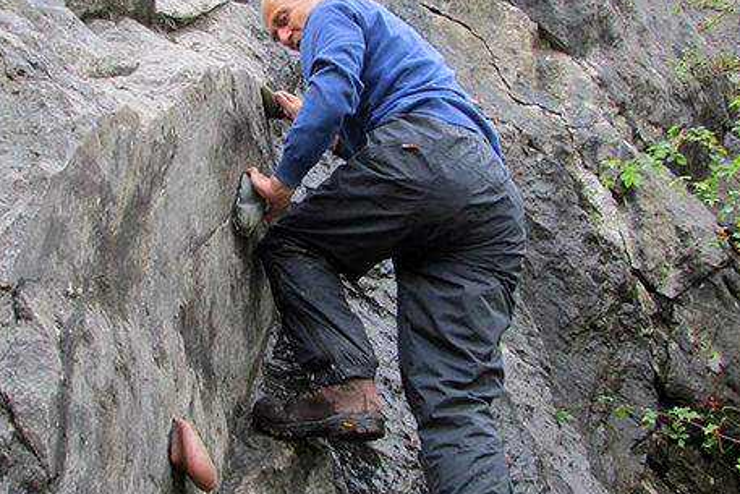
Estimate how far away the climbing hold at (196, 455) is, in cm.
190.9
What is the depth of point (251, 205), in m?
2.578
